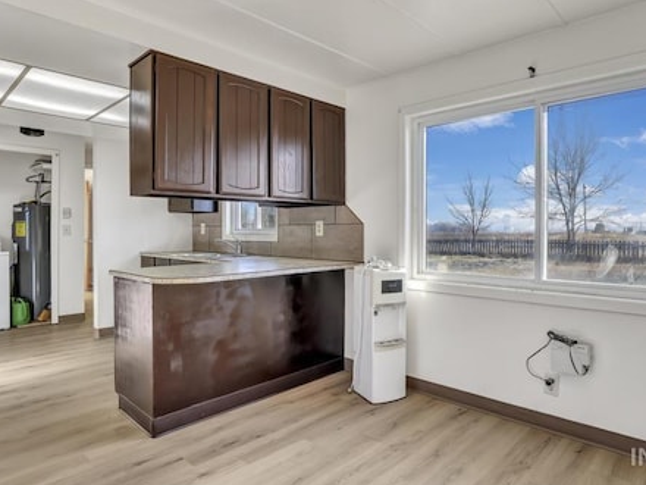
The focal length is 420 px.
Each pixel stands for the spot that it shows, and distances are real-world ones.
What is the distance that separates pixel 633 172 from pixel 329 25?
1925mm

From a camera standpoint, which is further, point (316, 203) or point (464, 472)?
point (316, 203)

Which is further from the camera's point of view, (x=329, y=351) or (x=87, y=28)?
(x=329, y=351)

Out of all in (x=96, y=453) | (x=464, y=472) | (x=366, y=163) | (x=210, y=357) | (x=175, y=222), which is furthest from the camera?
(x=175, y=222)

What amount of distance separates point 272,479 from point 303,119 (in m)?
2.49

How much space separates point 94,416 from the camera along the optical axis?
291cm

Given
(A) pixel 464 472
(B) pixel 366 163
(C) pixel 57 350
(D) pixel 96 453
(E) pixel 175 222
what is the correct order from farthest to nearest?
(E) pixel 175 222
(C) pixel 57 350
(B) pixel 366 163
(D) pixel 96 453
(A) pixel 464 472

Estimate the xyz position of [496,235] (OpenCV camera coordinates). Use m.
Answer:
(1.19, -0.05, 2.77)

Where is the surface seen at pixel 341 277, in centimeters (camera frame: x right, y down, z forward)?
(17, 29, 365)

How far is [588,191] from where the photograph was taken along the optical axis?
2.34m

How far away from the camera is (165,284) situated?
2.62 m

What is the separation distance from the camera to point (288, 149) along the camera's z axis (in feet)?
10.9

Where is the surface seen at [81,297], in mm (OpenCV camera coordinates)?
(-3075, 708, 5916)

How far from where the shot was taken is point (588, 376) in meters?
2.24

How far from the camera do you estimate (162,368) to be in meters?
2.64

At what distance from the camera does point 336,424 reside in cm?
265

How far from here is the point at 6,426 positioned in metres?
2.81

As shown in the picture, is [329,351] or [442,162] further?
[329,351]

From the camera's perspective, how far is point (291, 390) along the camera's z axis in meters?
3.25

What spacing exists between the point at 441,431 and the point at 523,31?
2448mm

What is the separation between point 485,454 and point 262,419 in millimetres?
1369

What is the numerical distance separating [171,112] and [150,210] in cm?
303

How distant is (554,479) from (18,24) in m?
3.50
